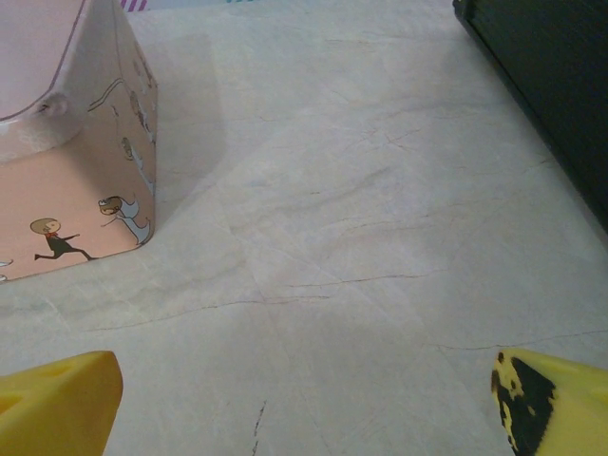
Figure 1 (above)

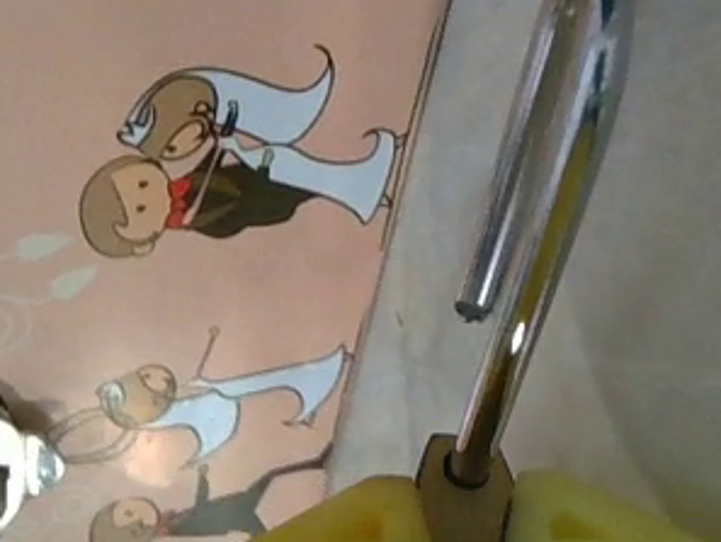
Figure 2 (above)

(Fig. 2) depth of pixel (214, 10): 109 millimeters
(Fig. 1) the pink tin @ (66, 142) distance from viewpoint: 142 millimeters
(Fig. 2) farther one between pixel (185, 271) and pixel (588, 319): pixel (185, 271)
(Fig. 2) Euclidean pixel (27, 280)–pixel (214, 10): 40 millimeters
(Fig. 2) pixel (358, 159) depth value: 127 millimeters
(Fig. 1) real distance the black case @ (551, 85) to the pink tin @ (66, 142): 215 millimeters
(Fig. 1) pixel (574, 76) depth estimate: 161 millimeters
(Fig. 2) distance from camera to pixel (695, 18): 81 millimeters
